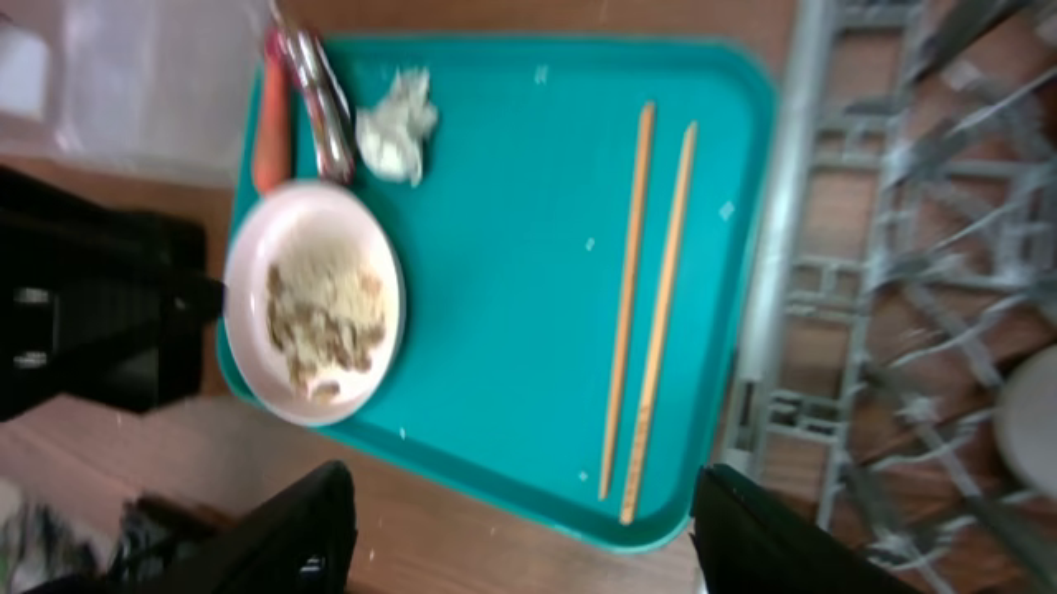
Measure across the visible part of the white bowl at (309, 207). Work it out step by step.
Physical span ≈ 18.7 cm
Edges: (314, 182), (314, 424)
Apparent span = 424 − 182 = 242 px
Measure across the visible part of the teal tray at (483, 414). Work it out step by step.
Physical span ≈ 30.7 cm
Edges: (538, 520), (550, 40)
Apparent span = √((550 − 538)² + (520 − 40)²) = 480 px
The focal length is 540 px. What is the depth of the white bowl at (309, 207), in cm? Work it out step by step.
Distance = focal length × physical span ÷ apparent span = 540 × 18.7 ÷ 242 = 41.7 cm
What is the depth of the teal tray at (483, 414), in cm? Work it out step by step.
Distance = focal length × physical span ÷ apparent span = 540 × 30.7 ÷ 480 = 34.5 cm
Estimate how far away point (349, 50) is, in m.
0.412
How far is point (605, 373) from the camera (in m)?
0.336
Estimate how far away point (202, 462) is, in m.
0.504
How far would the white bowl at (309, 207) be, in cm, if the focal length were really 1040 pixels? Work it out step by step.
Distance = focal length × physical span ÷ apparent span = 1040 × 18.7 ÷ 242 = 80.4 cm
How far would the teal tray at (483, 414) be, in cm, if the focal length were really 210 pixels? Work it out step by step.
Distance = focal length × physical span ÷ apparent span = 210 × 30.7 ÷ 480 = 13.4 cm
